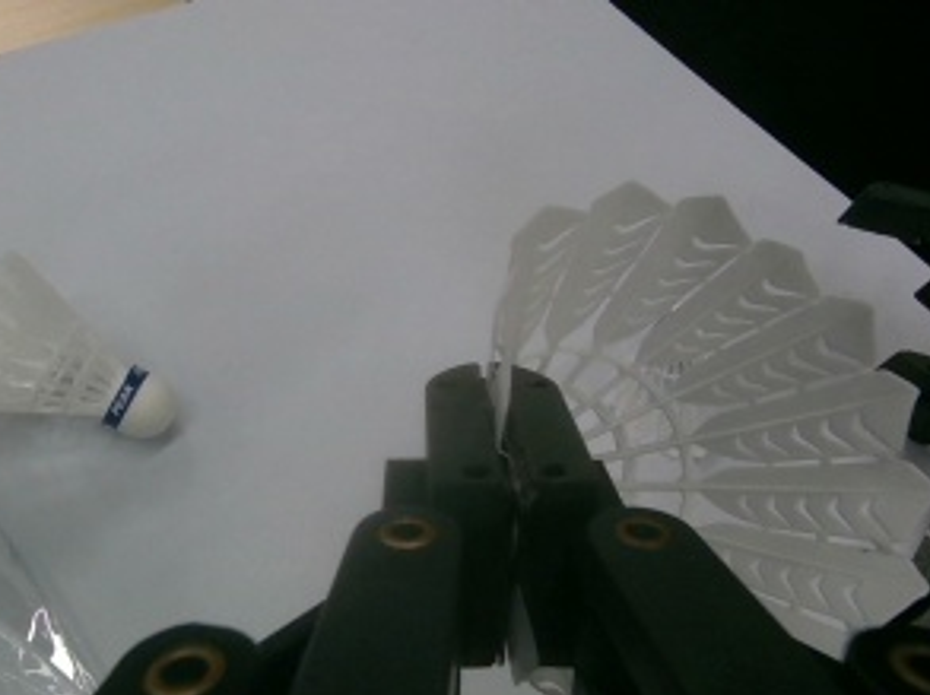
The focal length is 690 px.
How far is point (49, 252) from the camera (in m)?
0.306
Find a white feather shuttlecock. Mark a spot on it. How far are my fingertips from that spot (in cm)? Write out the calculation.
Where the fingertips would meet: pixel (478, 426), depth ≈ 11.4 cm
White feather shuttlecock: pixel (737, 407), depth ≈ 15.1 cm
Forward = object depth − fingertip depth = 15.1 − 11.4 = 3.7 cm
Right of the fingertips ≈ 6.0 cm
Down from the fingertips ≈ -0.1 cm
Distance = √(forward² + right² + down²) = √(3.7² + 6.0² + (-0.1)²) = 7.0 cm
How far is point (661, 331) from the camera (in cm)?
15.2
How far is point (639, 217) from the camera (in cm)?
12.4
